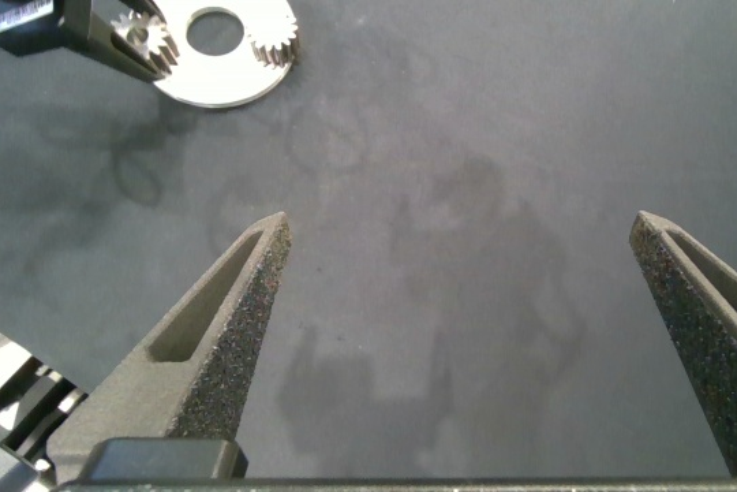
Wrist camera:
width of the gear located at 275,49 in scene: 3.9 cm
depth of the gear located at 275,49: 37.2 cm
